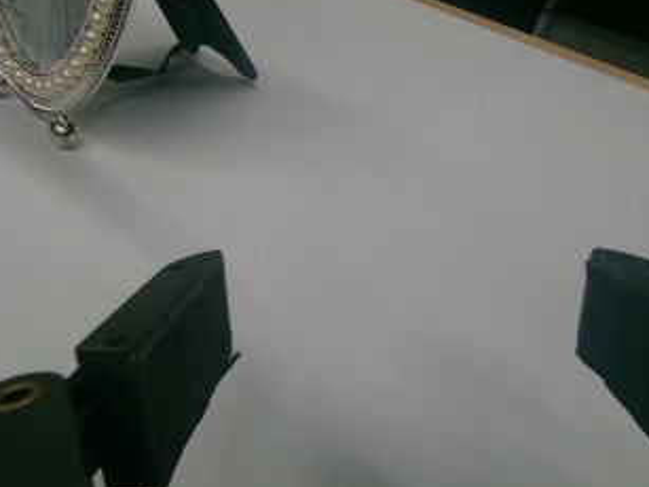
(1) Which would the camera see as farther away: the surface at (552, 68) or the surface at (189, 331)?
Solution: surface at (552, 68)
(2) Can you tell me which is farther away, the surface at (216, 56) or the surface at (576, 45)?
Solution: surface at (576, 45)
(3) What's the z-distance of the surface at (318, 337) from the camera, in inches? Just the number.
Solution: 6
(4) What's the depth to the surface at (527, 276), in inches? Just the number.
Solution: 8
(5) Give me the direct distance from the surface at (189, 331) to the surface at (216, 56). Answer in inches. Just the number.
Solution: 10
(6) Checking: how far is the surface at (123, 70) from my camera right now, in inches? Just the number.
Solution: 10
